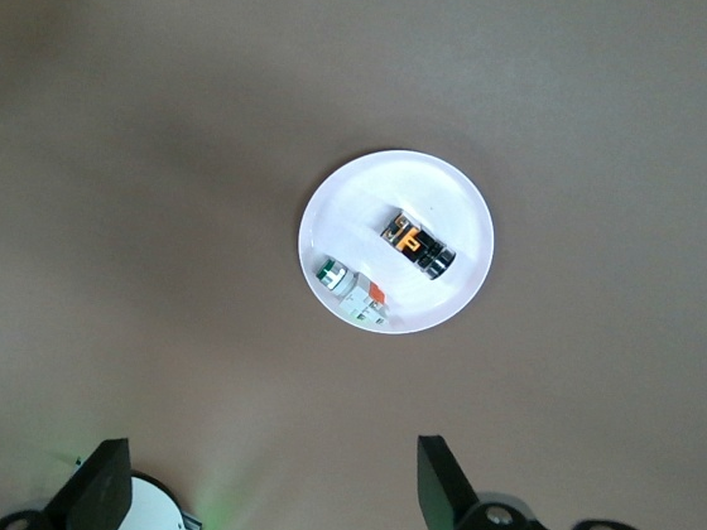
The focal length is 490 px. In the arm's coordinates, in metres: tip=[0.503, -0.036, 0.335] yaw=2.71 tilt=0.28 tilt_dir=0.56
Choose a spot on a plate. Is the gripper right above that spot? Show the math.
Plate: pixel (346, 216)
Where the gripper would land: (343, 212)
Offset right in the image ≈ 0.003 m
Offset up in the image ≈ -0.003 m
Image right, in the arm's axes = (cos(yaw), sin(yaw)) = (cos(2.71), sin(2.71)) = (-0.908, 0.418)
Image up, in the arm's axes = (-sin(yaw), cos(yaw)) = (-0.418, -0.908)
Move = offset right × image right + offset up × image up = 0.003 × (-0.908, 0.418) + (-0.003) × (-0.418, -0.908) = (-0.001, 0.004) m
Goal = tip + move = (0.503, -0.036) + (-0.001, 0.004) = (0.502, -0.032) m
Length of the move = √((-0.001)² + 0.004²) = 0.004 m
Lined up (within 0.02 m)? 0.004 < 0.02, so yes
